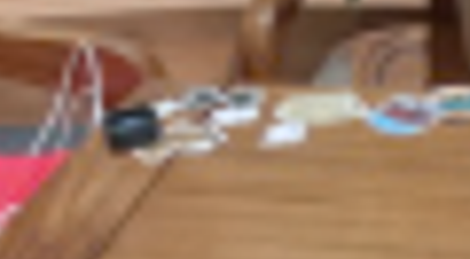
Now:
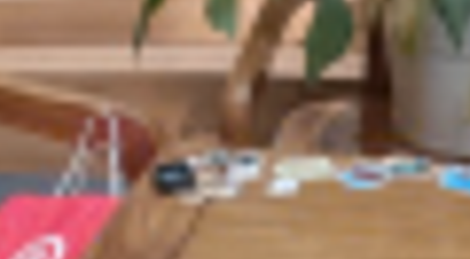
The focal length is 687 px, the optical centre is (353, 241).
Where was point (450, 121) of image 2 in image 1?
out of view
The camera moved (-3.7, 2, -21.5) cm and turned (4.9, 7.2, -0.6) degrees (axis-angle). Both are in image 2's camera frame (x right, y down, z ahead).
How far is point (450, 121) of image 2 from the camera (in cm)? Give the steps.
Same point in image 1: out of view, so can't triangulate
Depth by eye ≈ 112.3 cm
